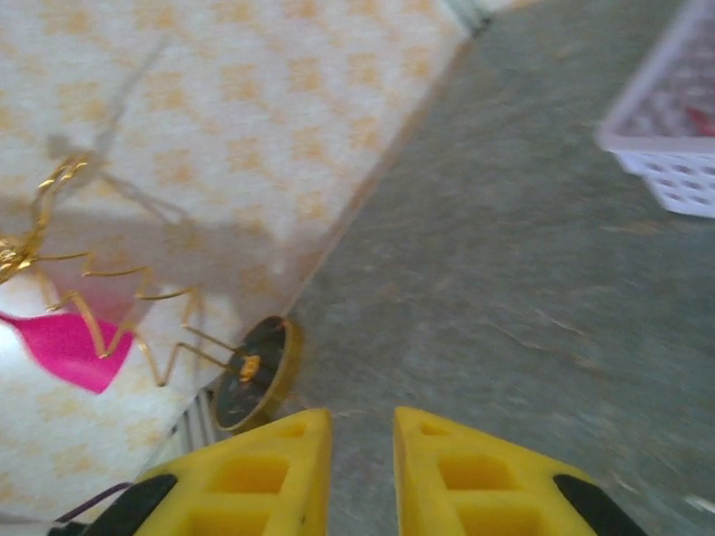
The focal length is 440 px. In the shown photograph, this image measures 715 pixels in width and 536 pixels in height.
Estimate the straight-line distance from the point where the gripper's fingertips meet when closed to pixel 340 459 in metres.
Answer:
0.32

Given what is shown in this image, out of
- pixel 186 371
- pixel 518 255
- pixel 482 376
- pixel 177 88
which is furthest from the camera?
pixel 186 371

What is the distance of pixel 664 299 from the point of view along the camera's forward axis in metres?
0.26

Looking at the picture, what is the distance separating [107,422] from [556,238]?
2.116 feet

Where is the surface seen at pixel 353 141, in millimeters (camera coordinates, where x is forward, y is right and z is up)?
(674, -13, 190)

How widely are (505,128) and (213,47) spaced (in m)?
0.38

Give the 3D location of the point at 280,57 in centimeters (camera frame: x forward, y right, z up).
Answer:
(59.8, -11.1, 28.5)

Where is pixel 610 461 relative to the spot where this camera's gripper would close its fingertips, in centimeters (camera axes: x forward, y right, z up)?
(13.9, 13.3, -7.1)

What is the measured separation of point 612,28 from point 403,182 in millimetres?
269

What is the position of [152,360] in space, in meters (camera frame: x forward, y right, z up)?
(0.627, -0.303, -0.138)

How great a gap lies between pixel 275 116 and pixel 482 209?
1.128 feet

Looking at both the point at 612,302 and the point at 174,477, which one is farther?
the point at 612,302

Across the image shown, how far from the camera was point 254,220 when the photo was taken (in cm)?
64.1

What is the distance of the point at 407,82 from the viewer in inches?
26.99

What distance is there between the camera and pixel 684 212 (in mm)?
270

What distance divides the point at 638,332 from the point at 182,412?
63.4cm

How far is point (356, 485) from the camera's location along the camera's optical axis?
348mm

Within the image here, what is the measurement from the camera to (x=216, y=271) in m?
0.64

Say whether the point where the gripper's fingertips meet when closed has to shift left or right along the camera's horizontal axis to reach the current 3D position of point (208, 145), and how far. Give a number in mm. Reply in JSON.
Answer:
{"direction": "left", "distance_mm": 208}

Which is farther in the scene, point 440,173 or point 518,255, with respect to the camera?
point 440,173

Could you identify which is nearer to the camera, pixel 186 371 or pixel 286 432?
pixel 286 432

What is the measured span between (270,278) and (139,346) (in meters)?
0.21

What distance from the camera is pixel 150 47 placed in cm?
53.1

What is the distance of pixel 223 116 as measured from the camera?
587 mm

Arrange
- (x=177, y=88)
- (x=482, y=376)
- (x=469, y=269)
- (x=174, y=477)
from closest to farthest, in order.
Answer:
(x=174, y=477) < (x=482, y=376) < (x=469, y=269) < (x=177, y=88)

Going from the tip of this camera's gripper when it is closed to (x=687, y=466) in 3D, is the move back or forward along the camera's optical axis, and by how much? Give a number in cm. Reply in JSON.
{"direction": "forward", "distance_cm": 11.5}

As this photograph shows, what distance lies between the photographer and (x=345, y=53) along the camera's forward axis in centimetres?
63.4
